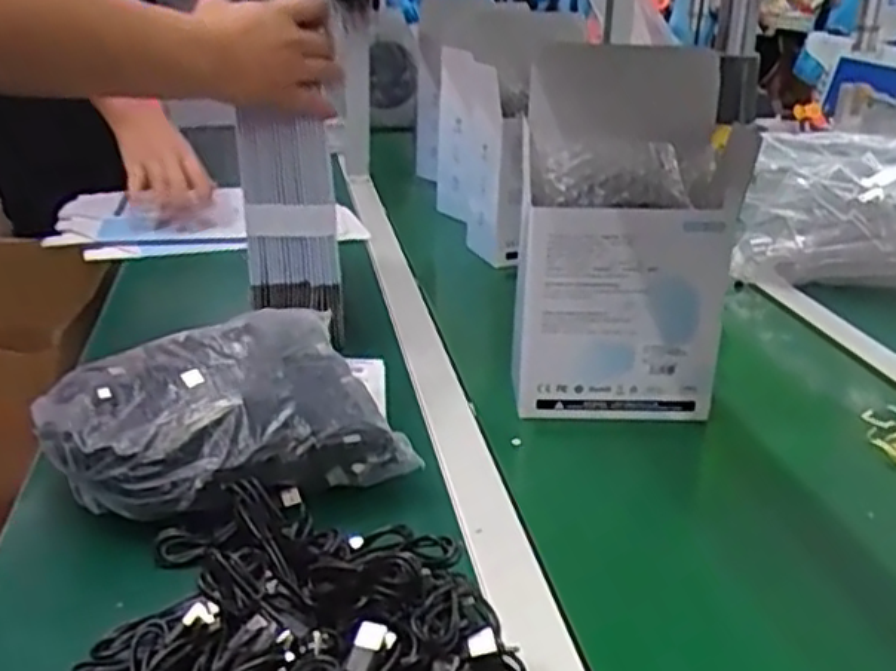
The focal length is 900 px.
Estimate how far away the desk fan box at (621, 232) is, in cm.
75.5
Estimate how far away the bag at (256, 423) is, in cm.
62.6
